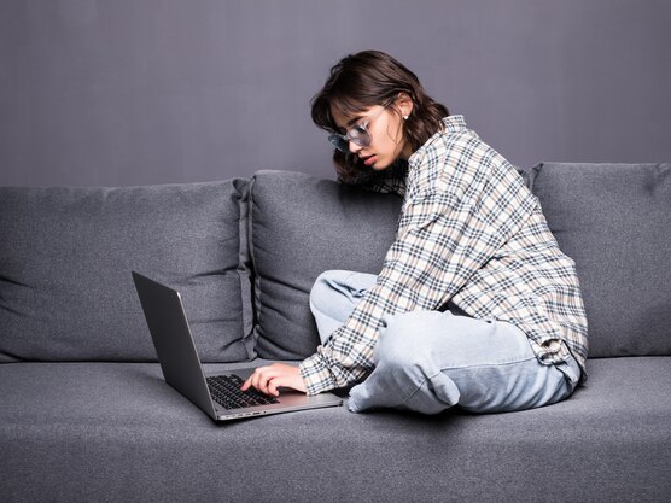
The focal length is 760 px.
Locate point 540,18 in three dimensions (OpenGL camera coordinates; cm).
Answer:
(63, 72, -236)

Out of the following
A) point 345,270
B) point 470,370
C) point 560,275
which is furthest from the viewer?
point 345,270

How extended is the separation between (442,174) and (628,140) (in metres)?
1.11

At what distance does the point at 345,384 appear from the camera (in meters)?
1.56

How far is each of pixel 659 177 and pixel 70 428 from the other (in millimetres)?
1544

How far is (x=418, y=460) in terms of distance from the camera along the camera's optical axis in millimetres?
1380

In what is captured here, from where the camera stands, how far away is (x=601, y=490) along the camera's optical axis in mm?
1374

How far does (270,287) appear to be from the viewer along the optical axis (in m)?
2.00

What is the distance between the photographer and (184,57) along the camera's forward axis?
2.41 metres

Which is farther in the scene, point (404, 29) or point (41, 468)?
point (404, 29)

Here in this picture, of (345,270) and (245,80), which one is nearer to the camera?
(345,270)

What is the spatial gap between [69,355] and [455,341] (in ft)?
3.39

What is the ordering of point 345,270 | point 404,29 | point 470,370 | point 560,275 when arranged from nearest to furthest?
point 470,370 < point 560,275 < point 345,270 < point 404,29

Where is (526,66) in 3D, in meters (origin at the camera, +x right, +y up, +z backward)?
(0.60, 0.57, -2.38)

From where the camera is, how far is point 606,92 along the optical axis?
2.39m

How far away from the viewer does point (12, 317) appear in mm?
1930

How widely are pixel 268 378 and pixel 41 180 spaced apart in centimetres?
135

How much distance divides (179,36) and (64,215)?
0.75 meters

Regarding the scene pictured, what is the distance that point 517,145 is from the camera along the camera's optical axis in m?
2.42

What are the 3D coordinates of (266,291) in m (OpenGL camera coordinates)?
(-0.18, -0.11, -2.02)

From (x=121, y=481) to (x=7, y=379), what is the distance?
514 millimetres

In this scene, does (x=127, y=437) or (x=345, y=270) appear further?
(x=345, y=270)

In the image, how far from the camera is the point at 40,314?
1.92m
